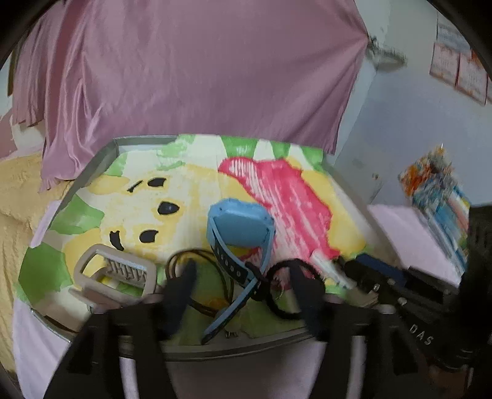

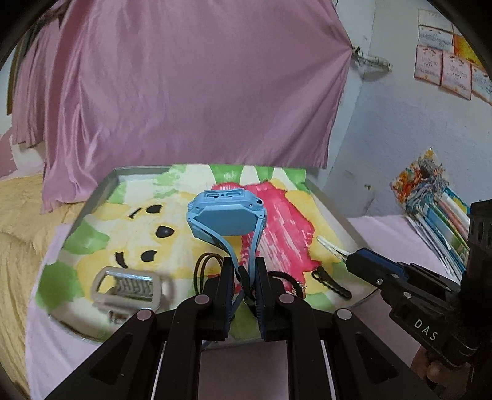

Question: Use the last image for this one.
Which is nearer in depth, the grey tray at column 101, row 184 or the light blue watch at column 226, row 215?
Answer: The light blue watch

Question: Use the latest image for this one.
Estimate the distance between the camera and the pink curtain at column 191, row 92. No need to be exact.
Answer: Approx. 678 mm

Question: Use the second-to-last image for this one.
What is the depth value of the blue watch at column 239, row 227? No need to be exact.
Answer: Approx. 150 mm

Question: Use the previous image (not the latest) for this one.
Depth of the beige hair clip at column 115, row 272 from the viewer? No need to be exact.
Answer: Approx. 114 mm

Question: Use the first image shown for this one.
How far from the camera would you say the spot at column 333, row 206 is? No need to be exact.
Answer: Approx. 254 mm

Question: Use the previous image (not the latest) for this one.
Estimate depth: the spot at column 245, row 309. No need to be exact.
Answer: Approx. 129 mm

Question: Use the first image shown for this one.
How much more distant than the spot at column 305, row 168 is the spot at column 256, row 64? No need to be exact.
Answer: Approx. 356 mm

